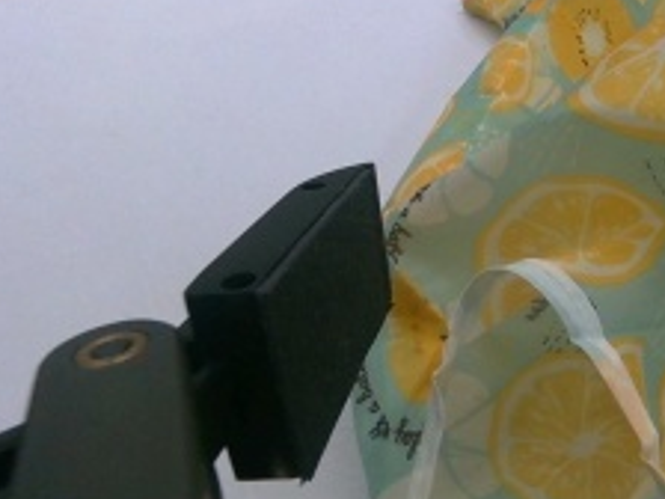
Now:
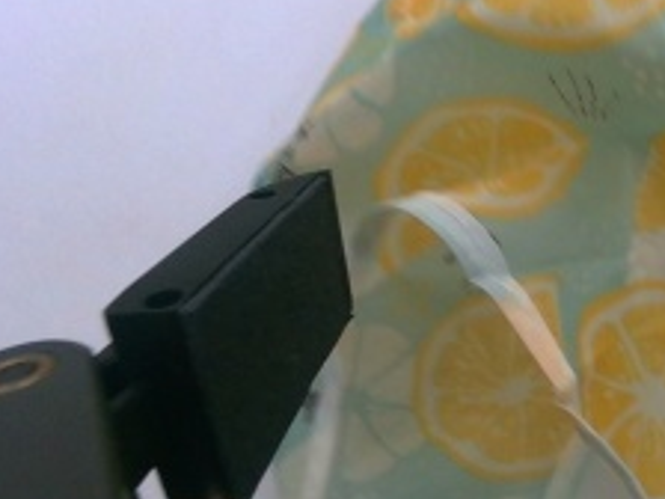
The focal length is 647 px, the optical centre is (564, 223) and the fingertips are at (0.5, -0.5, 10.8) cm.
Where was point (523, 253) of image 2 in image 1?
[615, 318]
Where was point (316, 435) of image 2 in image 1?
[416, 469]
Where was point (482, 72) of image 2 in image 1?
[585, 154]
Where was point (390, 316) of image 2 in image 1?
[476, 366]
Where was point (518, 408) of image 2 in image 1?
[585, 461]
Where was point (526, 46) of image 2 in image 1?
[629, 134]
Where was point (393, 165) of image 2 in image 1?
[496, 230]
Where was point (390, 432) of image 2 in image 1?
[468, 474]
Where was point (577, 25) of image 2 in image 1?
out of view
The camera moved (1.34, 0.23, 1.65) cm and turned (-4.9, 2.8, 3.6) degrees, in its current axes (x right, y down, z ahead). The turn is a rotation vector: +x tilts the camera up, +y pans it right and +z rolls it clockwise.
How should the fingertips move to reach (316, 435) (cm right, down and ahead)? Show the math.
Same point in image 1: (416, 469)
Lens distortion: small
With the camera's turn undone = (416, 469) rotated by (4.9, -2.8, -3.6) degrees = (401, 420)
Shift in x = 401 − 316 = 85 px
Pixels from centre = 401 − 564 = -163 px
Depth = (focal length × move right − pixels from centre × move ahead) ÷ shift = (647 × 1.34 − (-163) × 1.65) ÷ 85 = (866.98 − (-268.95)) ÷ 85 = 1135.93 ÷ 85 = 13.4 cm
Right of the camera = (x − centre x) × depth ÷ focal length = (316 − 564) × 13.4 ÷ 647 = -5.1 cm
Down from the camera = (y − centre y) × depth ÷ focal length = (435 − 223) × 13.4 ÷ 647 = 4.4 cm
From the fingertips = (right, down, depth) − fingertips = (-5.1, 4.4, 13.4) − (0.5, -0.5, 10.8) = (-5.6, 4.9, 2.6) cm
Is that point where the fingertips would close? no
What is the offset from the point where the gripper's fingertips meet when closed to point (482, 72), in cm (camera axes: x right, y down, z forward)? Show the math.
Same point in image 1: (585, 154)
Lens distortion: small
With the camera's turn undone = (585, 154) rotated by (4.9, -2.8, -3.6) degrees = (547, 97)
Shift in x = 547 − 482 = 65 px
Pixels from centre = 547 − 564 = -17 px
Depth = (focal length × move right − pixels from centre × move ahead) ÷ shift = (647 × 1.34 − (-17) × 1.65) ÷ 65 = (866.98 − (-28.05)) ÷ 65 = 895.03 ÷ 65 = 13.8 cm
Right of the camera = (x − centre x) × depth ÷ focal length = (482 − 564) × 13.8 ÷ 647 = -1.7 cm
Down from the camera = (y − centre y) × depth ÷ focal length = (72 − 223) × 13.8 ÷ 647 = -3.2 cm
From the fingertips = (right, down, depth) − fingertips = (-1.7, -3.2, 13.8) − (0.5, -0.5, 10.8) = (-2.2, -2.7, 3.0) cm
Is that point where the fingertips would close? no
